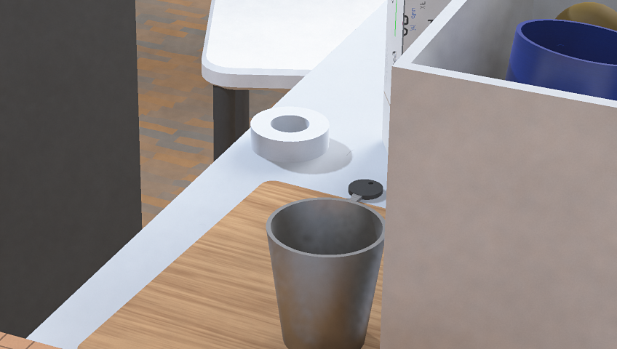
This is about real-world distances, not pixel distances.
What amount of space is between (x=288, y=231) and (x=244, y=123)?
1.509 meters

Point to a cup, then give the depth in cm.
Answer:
(321, 283), 115.2 cm

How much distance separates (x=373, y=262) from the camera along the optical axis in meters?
1.161

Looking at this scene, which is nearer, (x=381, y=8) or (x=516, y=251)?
(x=516, y=251)

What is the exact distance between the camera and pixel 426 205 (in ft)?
3.643

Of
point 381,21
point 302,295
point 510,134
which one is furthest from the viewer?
point 381,21

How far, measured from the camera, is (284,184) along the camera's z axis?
1.407m

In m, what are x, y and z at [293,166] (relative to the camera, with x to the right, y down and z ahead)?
(-0.012, -0.006, 1.434)

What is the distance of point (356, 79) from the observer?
158.2 centimetres

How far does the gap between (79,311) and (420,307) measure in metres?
0.248

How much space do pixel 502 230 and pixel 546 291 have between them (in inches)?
1.85

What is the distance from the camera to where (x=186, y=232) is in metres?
1.339

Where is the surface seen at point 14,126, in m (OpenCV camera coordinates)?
(-0.290, -0.047, 1.774)

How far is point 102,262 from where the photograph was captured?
6.609 ft

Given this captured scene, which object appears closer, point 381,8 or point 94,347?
point 94,347

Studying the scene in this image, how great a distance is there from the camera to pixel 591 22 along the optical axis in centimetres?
119.4

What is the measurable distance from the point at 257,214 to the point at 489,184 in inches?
12.43

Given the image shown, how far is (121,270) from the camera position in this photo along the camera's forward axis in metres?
1.288
